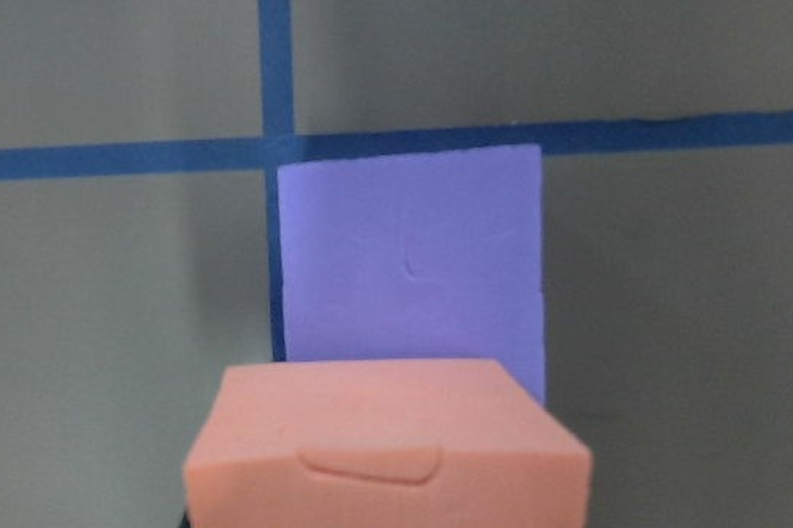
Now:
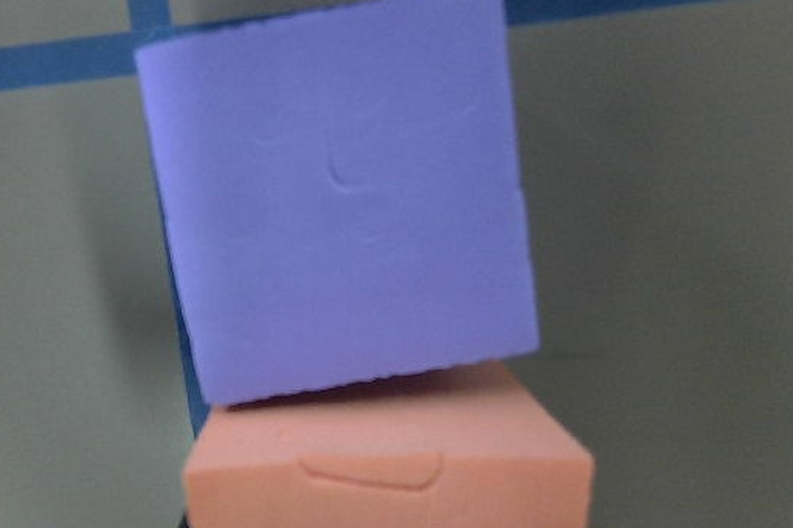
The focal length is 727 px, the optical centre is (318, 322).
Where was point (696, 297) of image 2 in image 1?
[697, 383]
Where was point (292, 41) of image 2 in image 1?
[387, 174]
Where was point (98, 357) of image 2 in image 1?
[205, 383]
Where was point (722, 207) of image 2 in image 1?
[723, 311]
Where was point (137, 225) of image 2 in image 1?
[248, 283]
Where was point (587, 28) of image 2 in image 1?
[619, 161]
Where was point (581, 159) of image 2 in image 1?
[607, 263]
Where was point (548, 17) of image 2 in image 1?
[588, 151]
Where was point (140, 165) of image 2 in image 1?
[256, 237]
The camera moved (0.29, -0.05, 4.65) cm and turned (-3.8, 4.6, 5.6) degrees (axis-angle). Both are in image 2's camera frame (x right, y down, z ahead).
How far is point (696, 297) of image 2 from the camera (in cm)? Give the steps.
In image 1: (697, 383)
Lens distortion: small
Without the rotation = (697, 383) rotated by (3.8, -4.6, -5.6) degrees = (627, 300)
Parallax in x = 627 - 696 = -69 px
Pixels from centre = 627 - 318 = 309 px
Depth = (focal length * move right - pixels from centre * move ahead) / parallax = (727 * 0.29 - 309 * 4.65) / (-69) = (210.83 - 1436.85) / (-69) = -1226.02 / (-69) = 17.8 cm
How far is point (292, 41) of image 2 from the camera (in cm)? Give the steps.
In image 1: (387, 174)
Lens distortion: small
Without the rotation = (387, 174) rotated by (3.8, -4.6, -5.6) degrees = (312, 120)
Parallax in y = 120 - 41 = 79 px
Pixels from centre = 120 - 322 = -202 px
Depth = (focal length * move down - pixels from centre * move ahead) / parallax = (727 * (-0.05) - (-202) * 4.65) / 79 = (-36.35 - (-939.3)) / 79 = 902.95 / 79 = 11.4 cm
